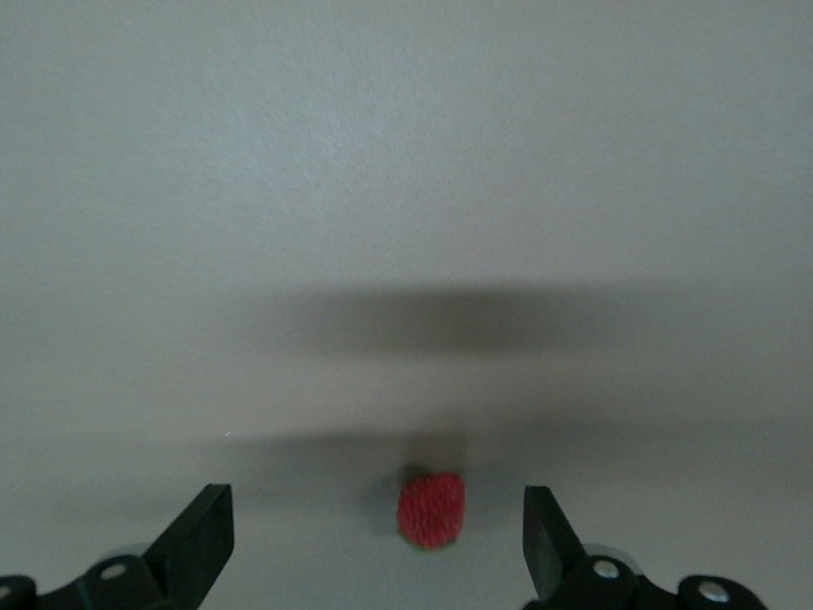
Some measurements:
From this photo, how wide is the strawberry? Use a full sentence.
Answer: The strawberry is roughly 0.030 meters across.
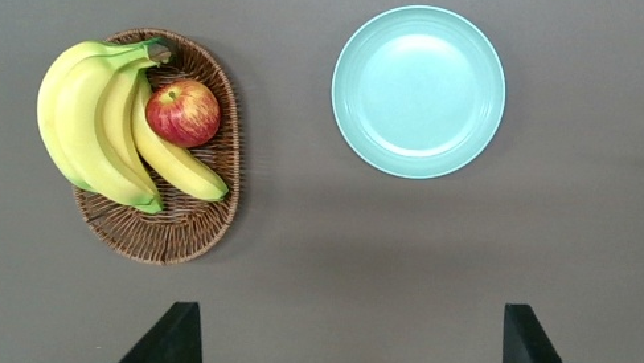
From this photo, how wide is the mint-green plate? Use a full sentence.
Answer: The mint-green plate is roughly 0.197 meters across.
